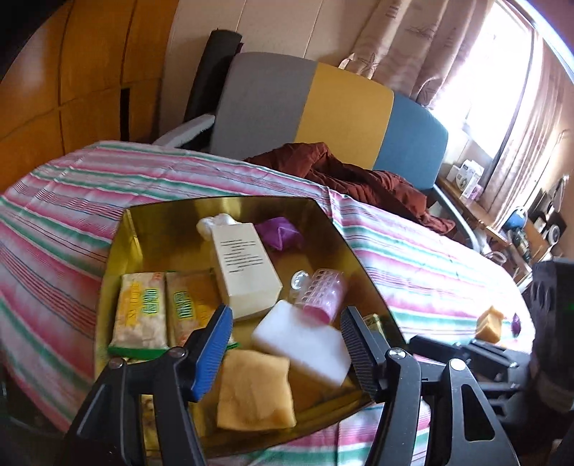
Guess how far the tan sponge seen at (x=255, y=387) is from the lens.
About 14.4cm

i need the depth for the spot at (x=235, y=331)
About 21.1cm

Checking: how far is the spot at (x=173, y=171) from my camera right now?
About 40.3cm

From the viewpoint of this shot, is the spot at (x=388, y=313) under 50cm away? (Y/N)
Y

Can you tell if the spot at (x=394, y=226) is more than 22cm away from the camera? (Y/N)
Y

